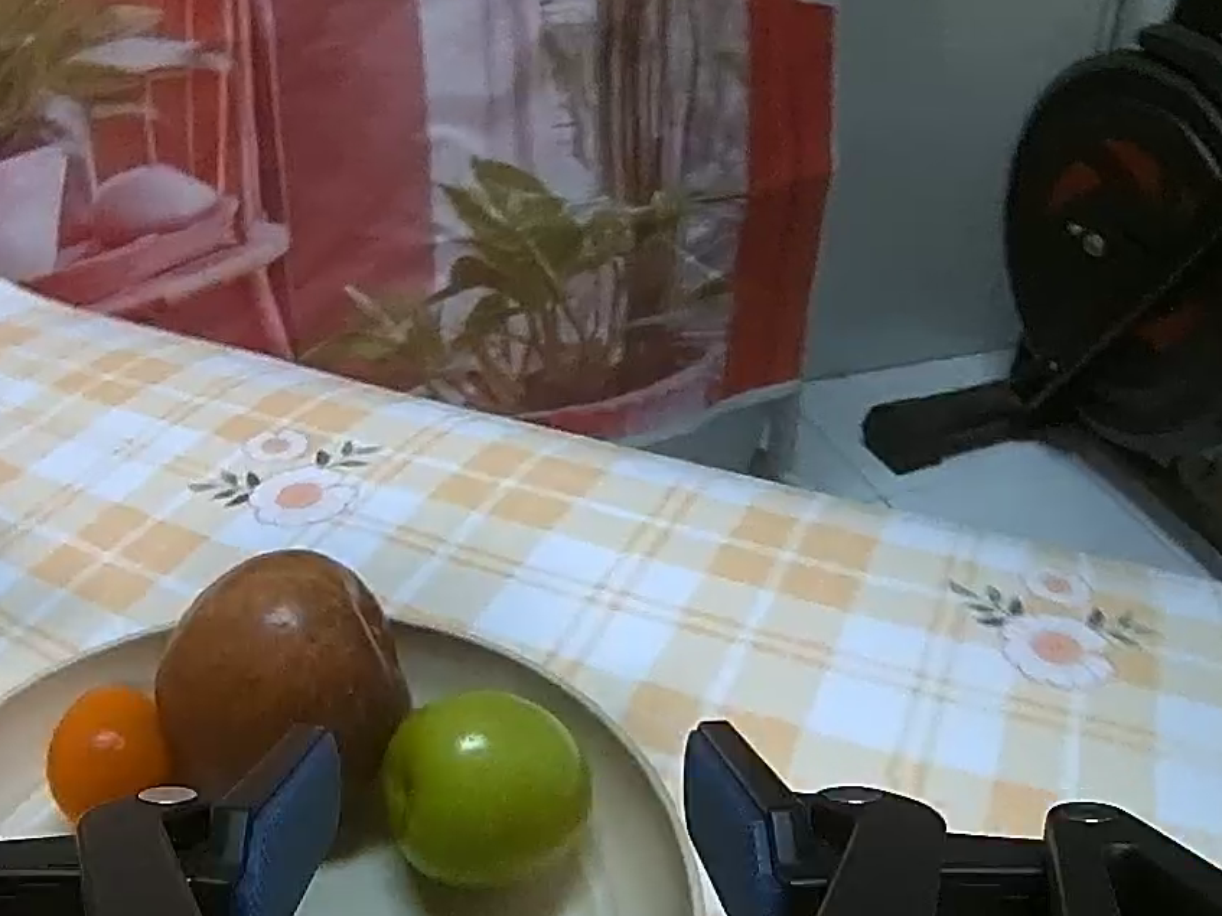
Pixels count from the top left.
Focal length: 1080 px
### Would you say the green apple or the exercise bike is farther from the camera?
the exercise bike

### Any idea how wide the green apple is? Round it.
approximately 2 inches

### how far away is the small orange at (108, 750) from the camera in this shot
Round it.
approximately 10 inches

